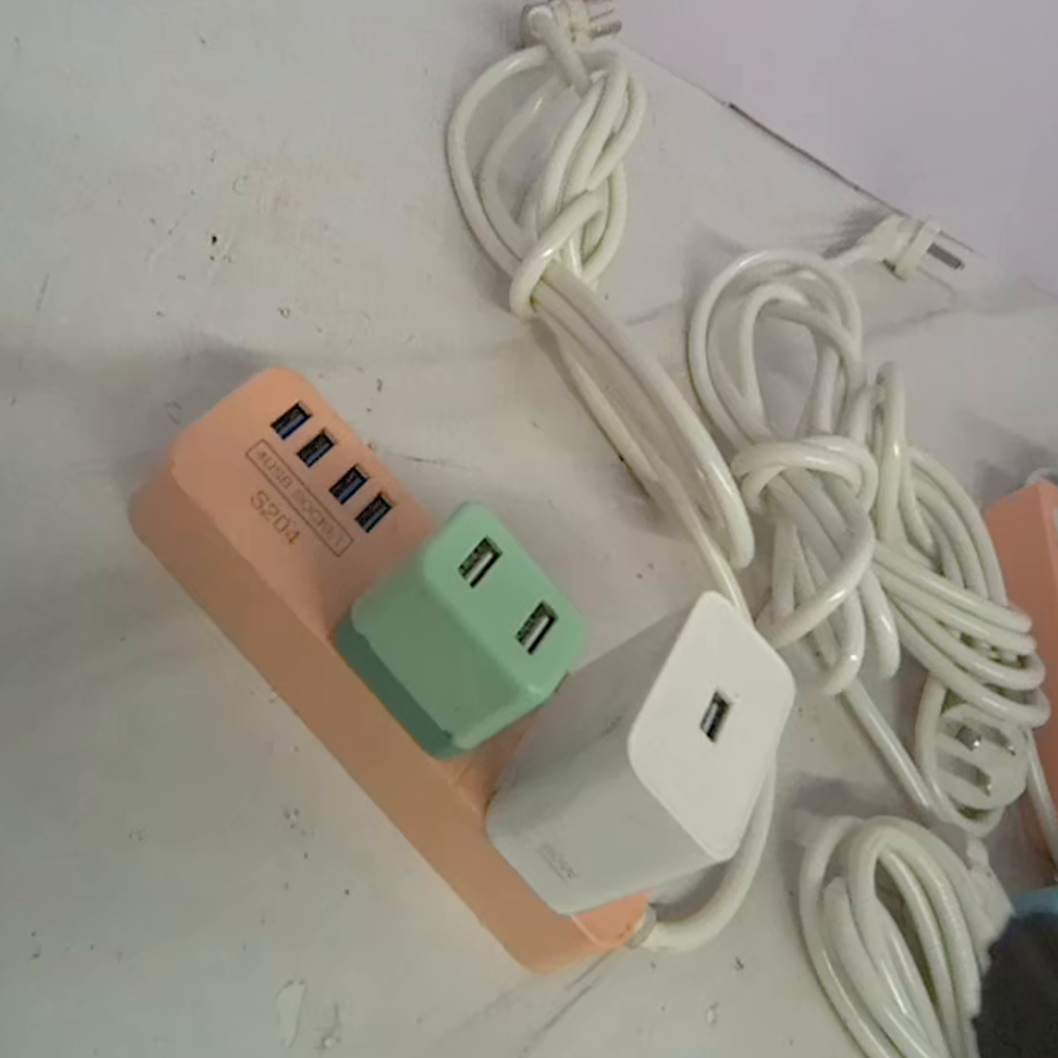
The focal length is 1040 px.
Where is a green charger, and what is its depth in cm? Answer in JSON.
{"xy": [465, 631], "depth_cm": 22.0}
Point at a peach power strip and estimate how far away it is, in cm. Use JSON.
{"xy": [269, 515], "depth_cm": 25.8}
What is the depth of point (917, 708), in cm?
40.3
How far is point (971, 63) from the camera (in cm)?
54.2
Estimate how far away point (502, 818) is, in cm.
24.3
